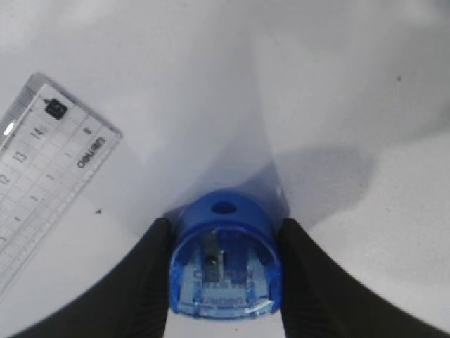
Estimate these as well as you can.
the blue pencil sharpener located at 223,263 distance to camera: 4.1 inches
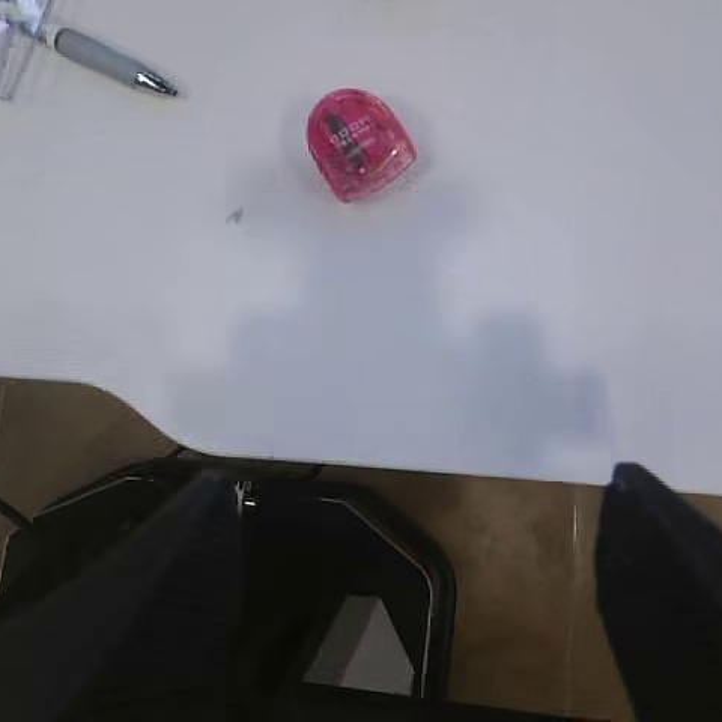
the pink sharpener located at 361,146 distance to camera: 11.3 inches
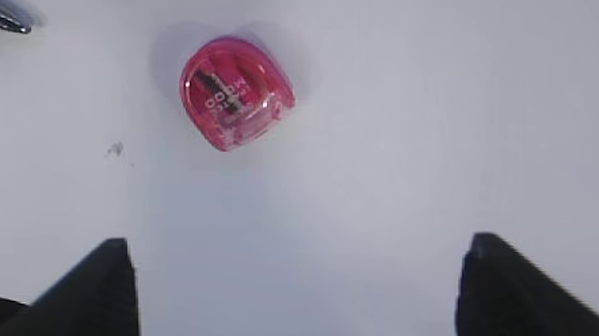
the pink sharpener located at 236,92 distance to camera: 9.8 inches
